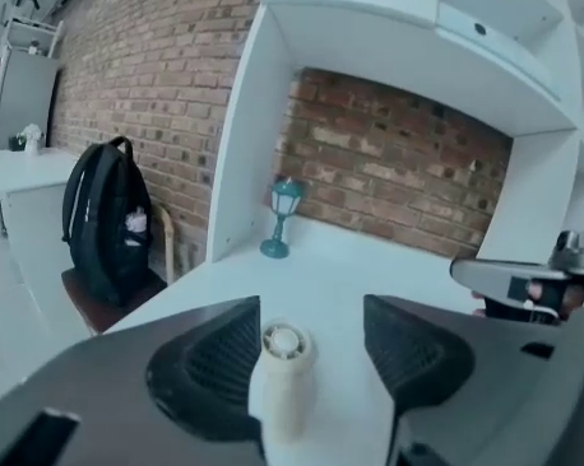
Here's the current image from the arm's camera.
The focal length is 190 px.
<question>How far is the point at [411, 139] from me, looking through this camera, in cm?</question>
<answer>Roughly 48.6 cm.</answer>
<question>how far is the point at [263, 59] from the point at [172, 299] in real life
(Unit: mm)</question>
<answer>Just about 468 mm.</answer>
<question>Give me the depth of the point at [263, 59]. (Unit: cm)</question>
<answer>That's 28.4 cm.</answer>
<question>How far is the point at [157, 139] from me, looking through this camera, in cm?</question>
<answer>I'd estimate 71.4 cm.</answer>
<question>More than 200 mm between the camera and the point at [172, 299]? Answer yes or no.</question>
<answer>yes</answer>
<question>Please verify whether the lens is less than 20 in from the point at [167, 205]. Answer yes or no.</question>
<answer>no</answer>
